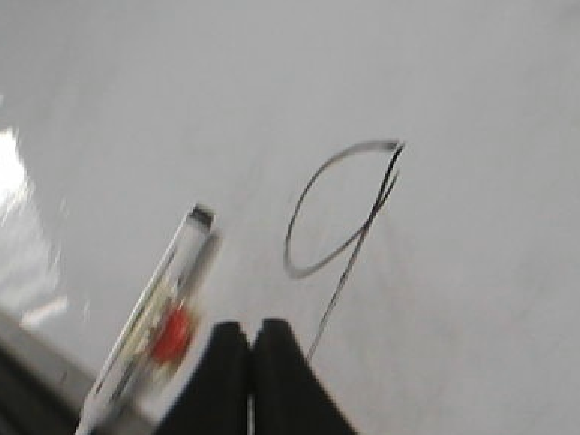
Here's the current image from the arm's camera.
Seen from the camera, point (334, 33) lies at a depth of 41.4 centimeters.
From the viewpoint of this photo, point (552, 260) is 28.5 centimeters away.
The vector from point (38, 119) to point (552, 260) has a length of 47.5 centimeters.
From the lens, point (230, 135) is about 43.8 centimeters away.
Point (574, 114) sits 30.2 centimeters from the camera.
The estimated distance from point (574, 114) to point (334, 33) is 15.6 centimeters.
